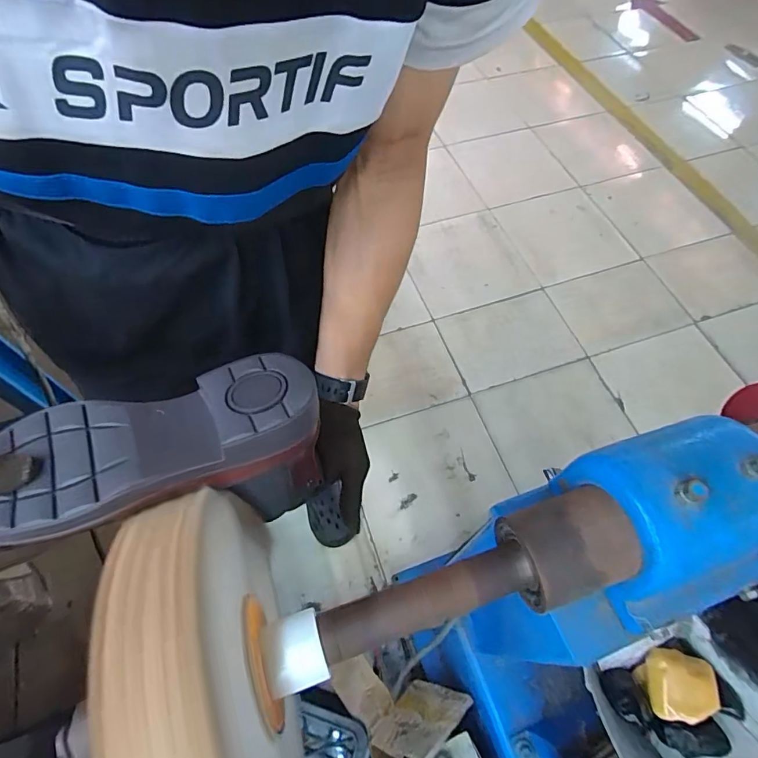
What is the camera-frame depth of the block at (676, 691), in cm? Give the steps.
Edge pixels: (633, 677), (717, 677)
Actual size across the view ≈ 8.2 cm
Apparent size = 717 − 633 = 84 px
Focal length ≈ 460 px
Depth = focal length × actual size / apparent size = 460 × 8.2 / 84 = 44.9 cm
